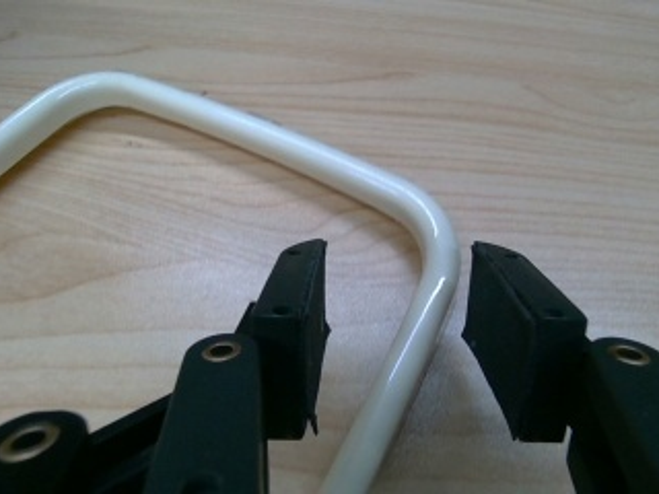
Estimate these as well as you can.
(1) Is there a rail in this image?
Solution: yep
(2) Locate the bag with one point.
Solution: bag not found
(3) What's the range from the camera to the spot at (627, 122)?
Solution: 6.0 inches
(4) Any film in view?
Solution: nope
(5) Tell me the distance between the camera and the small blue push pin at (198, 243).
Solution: no small blue push pin in this image
